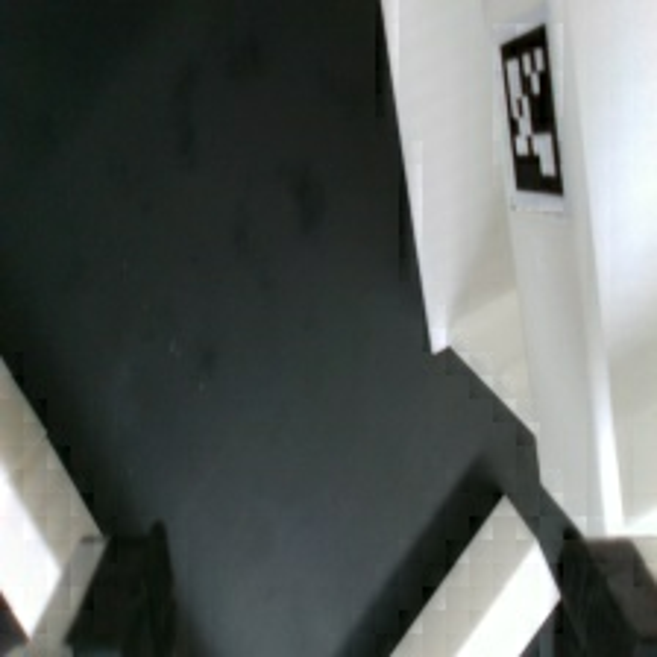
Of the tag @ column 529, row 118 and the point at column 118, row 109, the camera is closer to the tag @ column 529, row 118.
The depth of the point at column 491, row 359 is 0.192 m.
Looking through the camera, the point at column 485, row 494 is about 0.231 m away.
